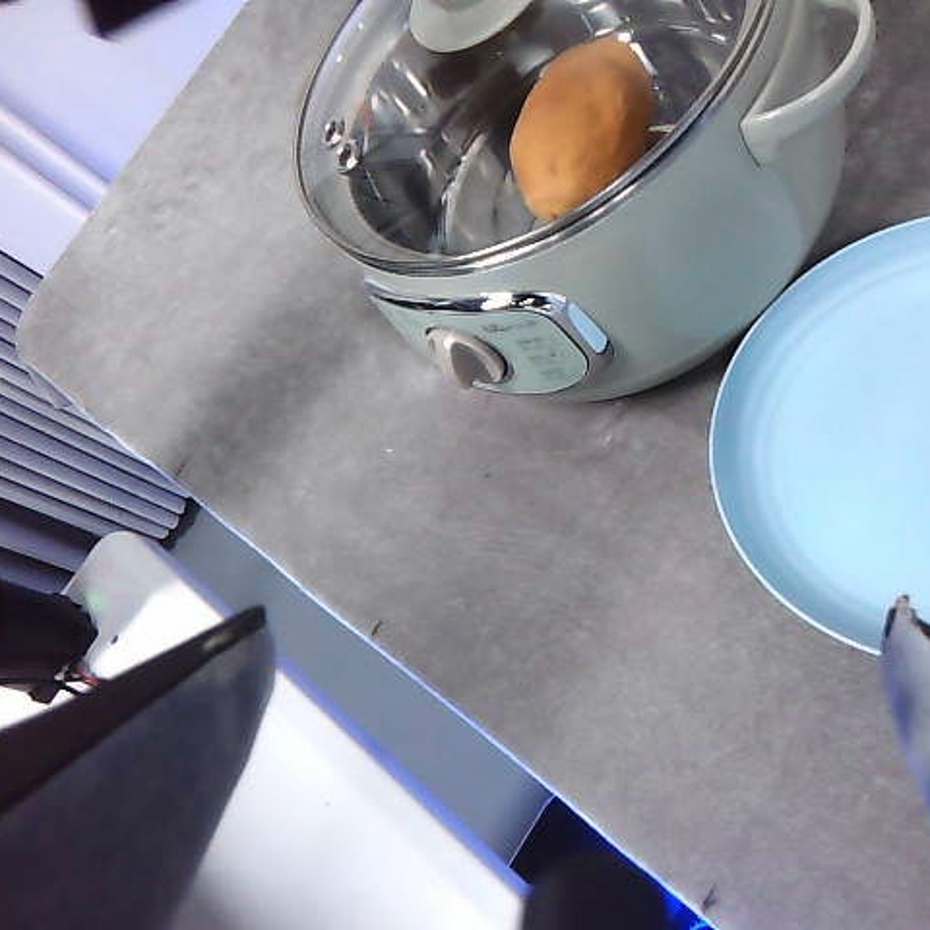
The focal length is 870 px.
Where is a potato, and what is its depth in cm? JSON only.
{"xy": [580, 130], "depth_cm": 40.7}
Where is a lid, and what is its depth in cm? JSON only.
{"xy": [407, 185], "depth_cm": 46.1}
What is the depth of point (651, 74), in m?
0.467
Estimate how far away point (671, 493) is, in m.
0.424
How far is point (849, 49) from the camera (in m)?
0.340
